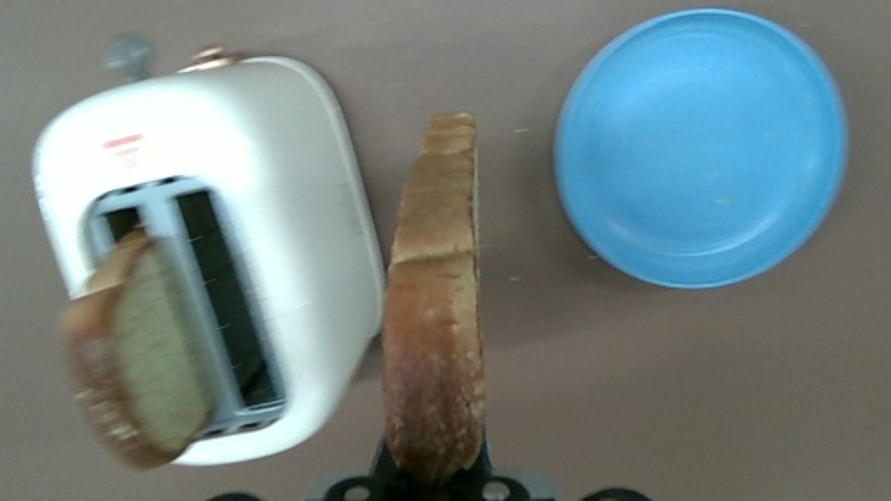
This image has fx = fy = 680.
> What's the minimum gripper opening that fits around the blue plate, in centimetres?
Approx. 20.2 cm.
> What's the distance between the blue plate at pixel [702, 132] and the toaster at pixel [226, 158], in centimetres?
Approx. 32.2 cm.
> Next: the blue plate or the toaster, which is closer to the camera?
The toaster.
